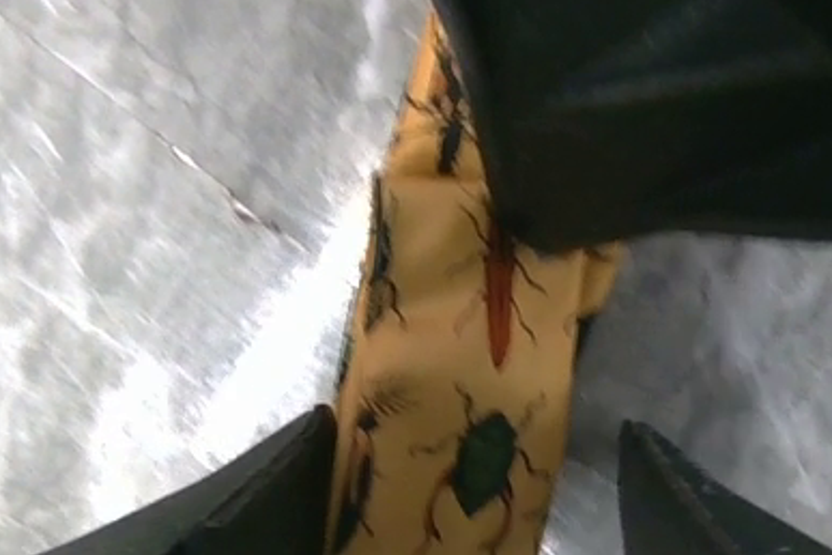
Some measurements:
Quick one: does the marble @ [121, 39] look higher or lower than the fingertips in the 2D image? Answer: Higher.
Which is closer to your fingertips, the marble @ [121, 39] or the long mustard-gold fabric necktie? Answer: The long mustard-gold fabric necktie.
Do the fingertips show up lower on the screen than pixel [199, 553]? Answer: No.
